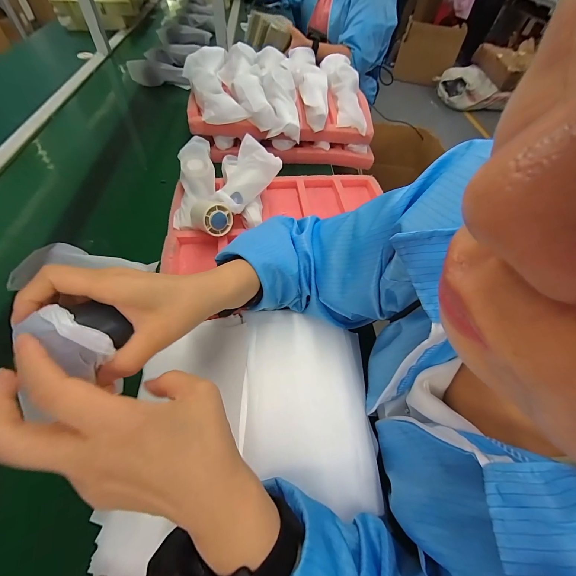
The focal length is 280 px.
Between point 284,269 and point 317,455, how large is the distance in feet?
0.665

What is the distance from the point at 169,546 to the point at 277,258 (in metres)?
0.262

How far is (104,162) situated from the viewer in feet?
2.076

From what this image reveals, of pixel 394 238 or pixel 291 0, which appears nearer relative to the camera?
pixel 394 238

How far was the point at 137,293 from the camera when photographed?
208 mm

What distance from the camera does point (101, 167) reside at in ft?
2.069

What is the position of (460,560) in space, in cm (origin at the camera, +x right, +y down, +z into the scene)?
(10.1, 16.0, 16.2)

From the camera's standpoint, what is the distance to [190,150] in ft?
1.715

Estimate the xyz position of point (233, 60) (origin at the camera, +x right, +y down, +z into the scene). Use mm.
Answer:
(-132, -546, 662)

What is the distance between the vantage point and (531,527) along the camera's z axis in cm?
13.2

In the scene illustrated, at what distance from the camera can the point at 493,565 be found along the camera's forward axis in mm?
144

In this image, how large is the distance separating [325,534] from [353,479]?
0.093 m

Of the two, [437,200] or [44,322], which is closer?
[44,322]

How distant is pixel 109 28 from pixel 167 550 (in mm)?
1602

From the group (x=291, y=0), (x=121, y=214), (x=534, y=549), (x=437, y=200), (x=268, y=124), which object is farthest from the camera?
(x=291, y=0)

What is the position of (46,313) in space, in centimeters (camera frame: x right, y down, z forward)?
(-15.6, 1.7, 17.9)

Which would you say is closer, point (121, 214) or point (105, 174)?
point (105, 174)

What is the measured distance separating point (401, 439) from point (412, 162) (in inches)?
54.16

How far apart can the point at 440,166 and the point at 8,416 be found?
1.097 ft

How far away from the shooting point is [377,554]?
0.763ft

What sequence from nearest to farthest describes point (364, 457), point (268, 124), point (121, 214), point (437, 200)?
point (437, 200) < point (364, 457) < point (268, 124) < point (121, 214)

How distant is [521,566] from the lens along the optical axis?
123 mm

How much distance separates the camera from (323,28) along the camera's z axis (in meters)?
1.016
